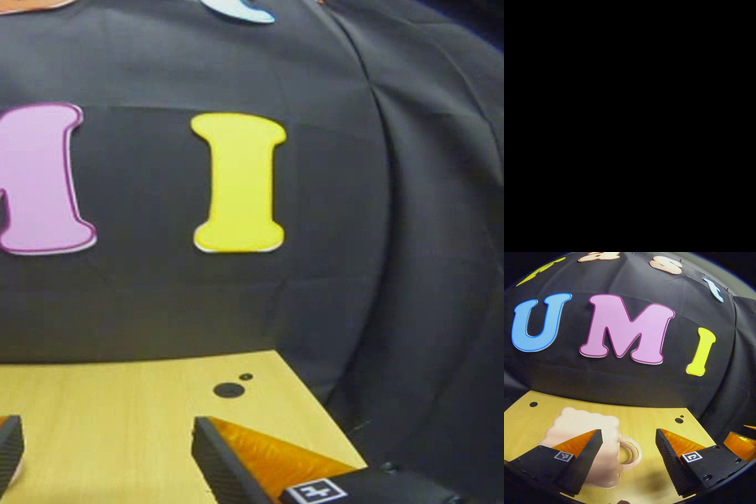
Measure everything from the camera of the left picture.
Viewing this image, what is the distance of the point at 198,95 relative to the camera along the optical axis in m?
0.542

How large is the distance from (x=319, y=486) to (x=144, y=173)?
1.741 feet

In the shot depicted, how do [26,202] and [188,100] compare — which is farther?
[188,100]

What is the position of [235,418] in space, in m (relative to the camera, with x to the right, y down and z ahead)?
(-0.006, 0.299, 0.515)

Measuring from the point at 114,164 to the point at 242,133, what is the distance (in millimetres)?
232

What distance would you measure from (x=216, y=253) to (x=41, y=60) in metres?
0.479

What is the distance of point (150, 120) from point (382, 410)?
2.967 feet

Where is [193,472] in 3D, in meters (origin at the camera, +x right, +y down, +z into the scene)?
(-0.047, 0.327, 0.379)

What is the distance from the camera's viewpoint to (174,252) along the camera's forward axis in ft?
1.898

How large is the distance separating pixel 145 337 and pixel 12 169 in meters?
0.414

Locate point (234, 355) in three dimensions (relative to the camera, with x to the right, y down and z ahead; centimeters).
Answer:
(-2.8, 24.4, 72.1)

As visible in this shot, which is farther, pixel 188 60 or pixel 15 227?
pixel 188 60

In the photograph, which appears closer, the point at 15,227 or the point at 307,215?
the point at 15,227

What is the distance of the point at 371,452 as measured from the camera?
80.5 centimetres

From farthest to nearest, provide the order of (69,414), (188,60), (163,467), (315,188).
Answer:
(315,188) → (188,60) → (69,414) → (163,467)

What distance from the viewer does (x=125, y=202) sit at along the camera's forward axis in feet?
1.716

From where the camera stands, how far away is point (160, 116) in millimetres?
521

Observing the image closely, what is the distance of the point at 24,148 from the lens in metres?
0.433

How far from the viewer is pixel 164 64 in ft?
1.664

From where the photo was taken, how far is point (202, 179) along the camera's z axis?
571 millimetres

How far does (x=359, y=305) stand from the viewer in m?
0.814

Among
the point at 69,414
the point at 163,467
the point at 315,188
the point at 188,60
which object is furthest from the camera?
the point at 315,188

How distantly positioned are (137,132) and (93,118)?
7.3 centimetres
